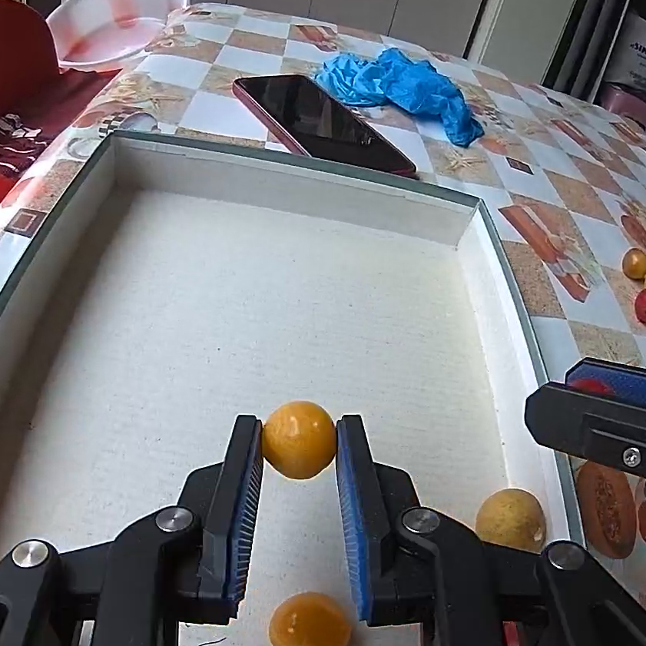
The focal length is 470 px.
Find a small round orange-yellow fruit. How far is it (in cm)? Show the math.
Location: (299, 440)
Opposite edges: (299, 400), (299, 479)
Size in pixels = 479 - 400 = 79 px
True size ≈ 2.0 cm
Distance = focal length × true size / size in pixels = 470 × 2.0 / 79 = 11.9 cm
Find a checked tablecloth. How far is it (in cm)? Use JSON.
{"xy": [564, 167], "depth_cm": 41.0}
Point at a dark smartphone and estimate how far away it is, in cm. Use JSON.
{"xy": [323, 125], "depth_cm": 33.2}
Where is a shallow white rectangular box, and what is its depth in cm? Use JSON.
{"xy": [296, 171], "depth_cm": 24.6}
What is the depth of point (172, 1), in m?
1.00
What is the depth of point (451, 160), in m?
0.35
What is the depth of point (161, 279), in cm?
21.0
